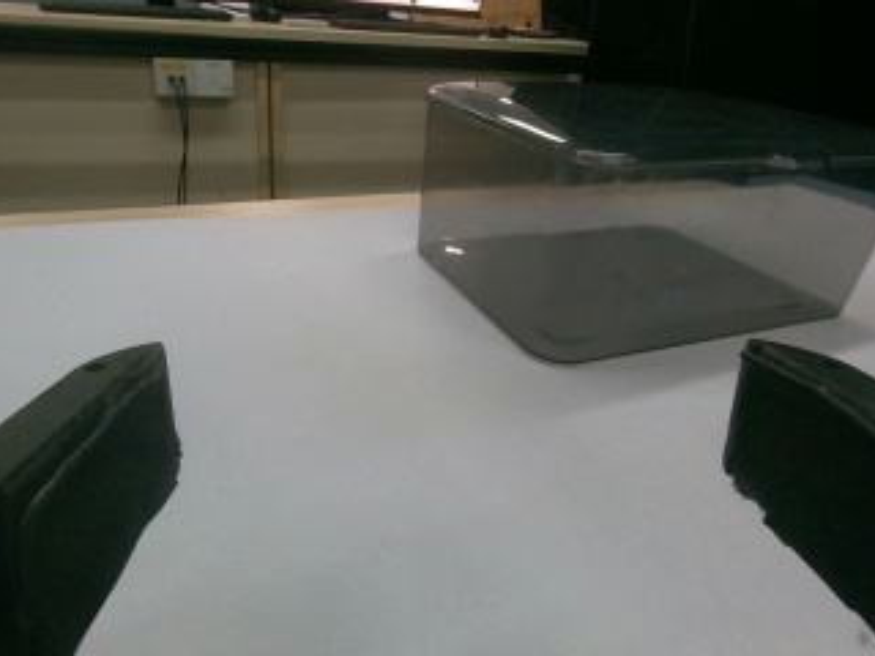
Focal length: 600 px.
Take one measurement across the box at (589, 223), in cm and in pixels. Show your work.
Physical size ≈ 25.0 cm
Edges: (423, 212), (873, 243)
Apparent size = √((873 − 423)² + (243 − 212)²) = 451 px
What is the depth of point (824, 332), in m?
0.338
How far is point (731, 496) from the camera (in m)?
0.215
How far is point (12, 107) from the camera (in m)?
1.228
